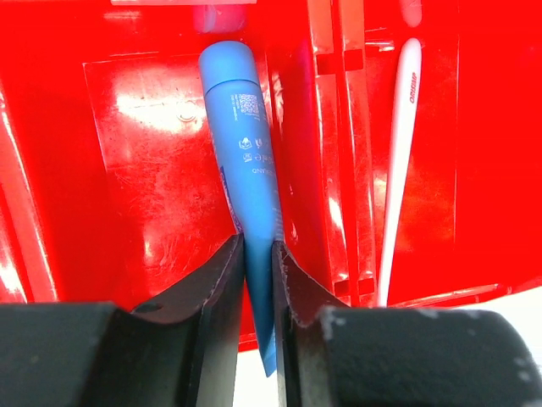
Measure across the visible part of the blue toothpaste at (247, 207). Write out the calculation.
Actual span ≈ 2.2 cm
Edges: (231, 211), (279, 201)
Span in pixels = √((279 − 231)² + (211 − 201)²) = 49 px
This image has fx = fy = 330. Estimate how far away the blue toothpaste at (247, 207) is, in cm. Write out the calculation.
Depth = focal length × actual span / span in pixels = 330 × 2.2 / 49 = 14.8 cm
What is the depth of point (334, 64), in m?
0.116
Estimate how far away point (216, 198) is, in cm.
19.5
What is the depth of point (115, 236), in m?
0.182
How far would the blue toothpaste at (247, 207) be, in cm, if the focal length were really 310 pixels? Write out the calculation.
Depth = focal length × actual span / span in pixels = 310 × 2.2 / 49 = 13.9 cm
